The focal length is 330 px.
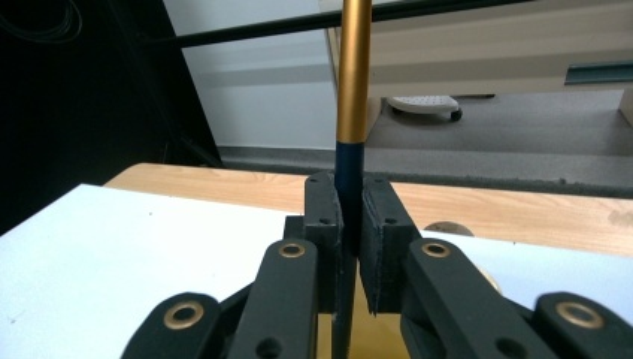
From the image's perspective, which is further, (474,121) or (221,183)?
(474,121)

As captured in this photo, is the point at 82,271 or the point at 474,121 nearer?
the point at 82,271

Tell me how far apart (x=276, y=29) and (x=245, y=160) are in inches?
32.66

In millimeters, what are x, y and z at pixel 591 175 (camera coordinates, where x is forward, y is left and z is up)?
(1164, -999, 12)

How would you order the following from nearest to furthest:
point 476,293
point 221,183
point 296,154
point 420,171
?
point 476,293 < point 221,183 < point 420,171 < point 296,154

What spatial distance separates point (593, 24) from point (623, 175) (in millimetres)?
555

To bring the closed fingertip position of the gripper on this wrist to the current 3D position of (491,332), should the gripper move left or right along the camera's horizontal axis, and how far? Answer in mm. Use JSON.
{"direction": "right", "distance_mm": 18}

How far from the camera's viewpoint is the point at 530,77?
3.541 feet

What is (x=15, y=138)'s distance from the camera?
1.032 metres

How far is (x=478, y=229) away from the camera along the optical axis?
304 mm

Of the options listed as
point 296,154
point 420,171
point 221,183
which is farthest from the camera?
point 296,154

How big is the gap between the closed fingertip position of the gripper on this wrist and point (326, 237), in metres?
0.036

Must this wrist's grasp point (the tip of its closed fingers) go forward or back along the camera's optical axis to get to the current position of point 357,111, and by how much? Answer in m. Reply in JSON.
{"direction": "back", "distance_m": 0.023}

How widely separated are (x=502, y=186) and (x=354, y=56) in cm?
132.2

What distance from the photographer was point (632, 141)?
127.1cm

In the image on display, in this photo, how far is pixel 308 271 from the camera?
64mm

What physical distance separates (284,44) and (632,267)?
1.311m

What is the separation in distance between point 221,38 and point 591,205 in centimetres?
109.7

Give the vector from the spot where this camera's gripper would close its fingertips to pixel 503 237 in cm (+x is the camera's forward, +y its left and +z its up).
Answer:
(18.0, -16.1, -4.6)

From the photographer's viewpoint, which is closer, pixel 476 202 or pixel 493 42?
pixel 476 202

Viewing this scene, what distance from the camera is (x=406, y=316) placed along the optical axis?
0.251ft

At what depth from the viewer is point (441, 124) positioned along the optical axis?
5.498 feet

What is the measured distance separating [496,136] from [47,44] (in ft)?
5.909

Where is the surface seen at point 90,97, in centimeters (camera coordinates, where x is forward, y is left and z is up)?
(120.7, 84.6, 30.4)

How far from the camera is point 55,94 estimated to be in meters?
1.118

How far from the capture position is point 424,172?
4.494ft

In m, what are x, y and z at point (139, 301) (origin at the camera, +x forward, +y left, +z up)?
(0.292, 0.159, -0.110)
